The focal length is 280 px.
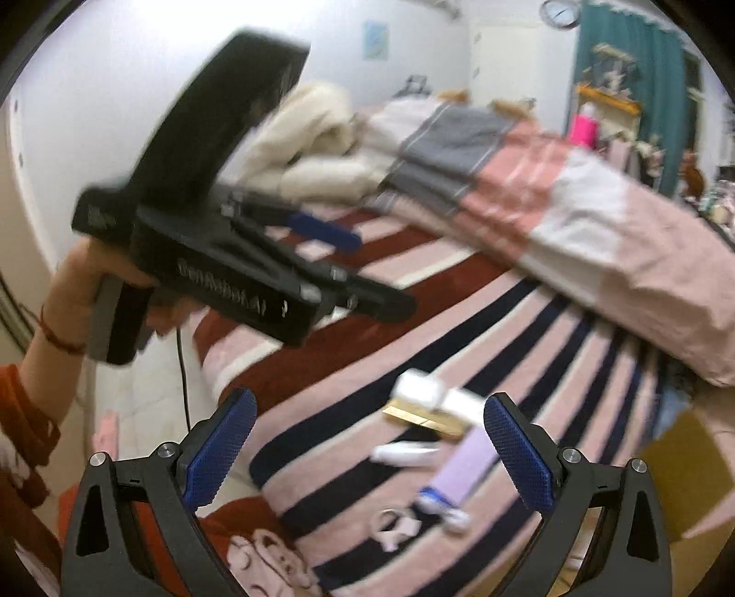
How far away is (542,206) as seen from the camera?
0.43 m

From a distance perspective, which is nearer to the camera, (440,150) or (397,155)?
(440,150)

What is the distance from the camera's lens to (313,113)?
57.2 centimetres

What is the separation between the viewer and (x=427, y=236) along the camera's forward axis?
1.849 feet

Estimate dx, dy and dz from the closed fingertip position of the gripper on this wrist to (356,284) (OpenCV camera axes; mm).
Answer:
(-6, -50, 2)

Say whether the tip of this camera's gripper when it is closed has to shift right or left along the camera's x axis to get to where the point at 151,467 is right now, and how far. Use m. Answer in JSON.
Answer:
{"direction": "left", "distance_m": 0.061}

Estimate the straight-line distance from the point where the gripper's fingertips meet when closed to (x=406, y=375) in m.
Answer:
0.19

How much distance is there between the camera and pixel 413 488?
0.23m

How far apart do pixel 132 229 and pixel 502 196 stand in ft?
1.83

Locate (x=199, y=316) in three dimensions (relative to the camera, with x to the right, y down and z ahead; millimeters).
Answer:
(-277, 6, 413)

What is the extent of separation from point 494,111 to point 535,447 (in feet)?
2.59

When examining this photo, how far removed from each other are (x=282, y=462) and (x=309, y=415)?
0.06m

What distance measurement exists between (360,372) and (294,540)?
0.20 m

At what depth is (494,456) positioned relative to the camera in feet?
0.75

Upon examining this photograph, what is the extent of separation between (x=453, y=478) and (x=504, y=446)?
0.531 feet

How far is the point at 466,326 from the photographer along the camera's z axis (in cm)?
38.6

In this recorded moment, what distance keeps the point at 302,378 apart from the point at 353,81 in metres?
2.50

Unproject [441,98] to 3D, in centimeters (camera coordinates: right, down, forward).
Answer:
(21.2, -61.0, 61.4)

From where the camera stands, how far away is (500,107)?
0.54 meters

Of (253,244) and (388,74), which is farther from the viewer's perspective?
(388,74)

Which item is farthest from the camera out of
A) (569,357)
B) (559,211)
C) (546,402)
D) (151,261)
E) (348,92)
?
(348,92)

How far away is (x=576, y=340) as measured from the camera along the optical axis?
36.7cm

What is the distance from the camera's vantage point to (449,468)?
22.3cm

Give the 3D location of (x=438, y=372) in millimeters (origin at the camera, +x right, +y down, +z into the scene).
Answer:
(86, 71, 331)

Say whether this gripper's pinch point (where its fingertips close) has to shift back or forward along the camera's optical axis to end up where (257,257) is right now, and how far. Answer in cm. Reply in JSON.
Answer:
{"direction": "back", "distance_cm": 2.6}

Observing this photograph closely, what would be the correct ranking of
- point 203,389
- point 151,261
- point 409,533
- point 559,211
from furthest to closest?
point 203,389
point 559,211
point 409,533
point 151,261

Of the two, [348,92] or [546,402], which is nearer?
[546,402]
